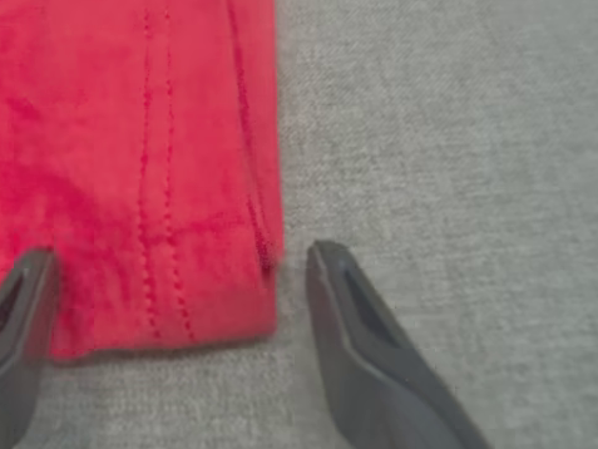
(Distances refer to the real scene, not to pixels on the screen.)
Query: The point at <505, 394> to the point at <217, 216>, how far?
Result: Approximately 2.0 inches
Query: Depth of the point at <376, 18> from the viewer?
Result: Approximately 5.4 inches
Query: Which is at a greater distance from the camera, the point at <438, 418> or the point at <505, 394>?
Result: The point at <505, 394>
Query: What's the as-the-crow-flies distance from the point at <395, 65> to the point at <376, 18>?
Result: Approximately 0.6 inches
Query: What's the camera depth reading for the point at <395, 65>?
Result: Approximately 5.1 inches
Query: Where along the depth axis is the point at <217, 216>, counting from the camera?
Result: Approximately 4.1 inches
